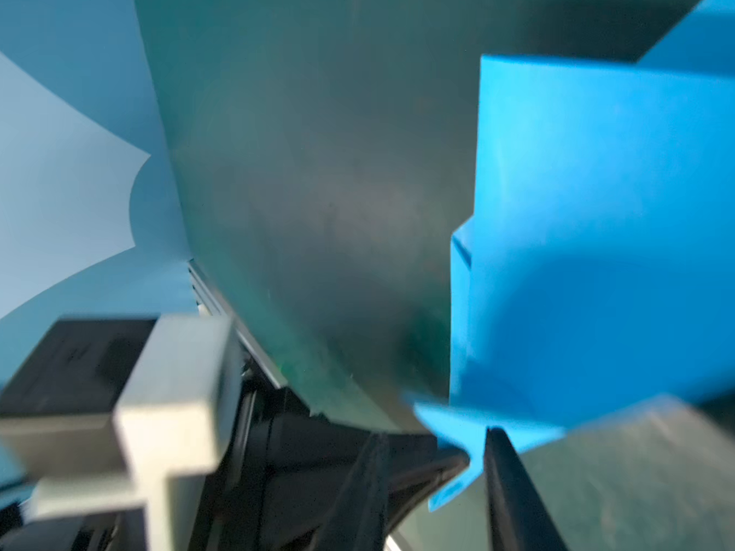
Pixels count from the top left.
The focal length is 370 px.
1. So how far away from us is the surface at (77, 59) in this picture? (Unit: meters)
0.491
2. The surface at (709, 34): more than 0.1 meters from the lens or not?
No
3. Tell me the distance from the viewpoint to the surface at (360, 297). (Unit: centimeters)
21.2
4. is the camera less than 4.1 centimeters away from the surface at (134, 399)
No
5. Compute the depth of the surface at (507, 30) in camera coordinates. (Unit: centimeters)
9.2
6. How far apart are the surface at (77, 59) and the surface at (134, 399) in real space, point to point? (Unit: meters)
0.563
